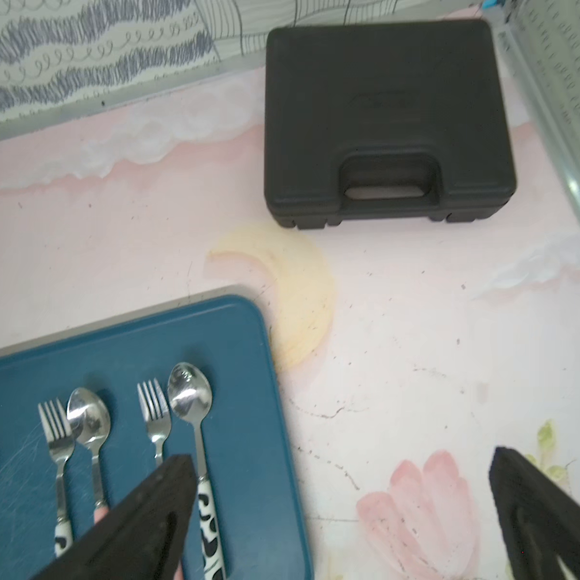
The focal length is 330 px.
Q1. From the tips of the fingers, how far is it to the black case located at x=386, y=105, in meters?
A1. 0.305 m away.

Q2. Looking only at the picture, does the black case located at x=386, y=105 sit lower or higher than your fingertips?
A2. In the picture, the black case located at x=386, y=105 appears higher than the fingertips.

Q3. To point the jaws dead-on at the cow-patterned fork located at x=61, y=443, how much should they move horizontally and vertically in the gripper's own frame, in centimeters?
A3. The gripper should go 26.1 cm left and 17.1 cm down.

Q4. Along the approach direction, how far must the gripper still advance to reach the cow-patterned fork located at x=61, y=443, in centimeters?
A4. 14.5 cm or so.

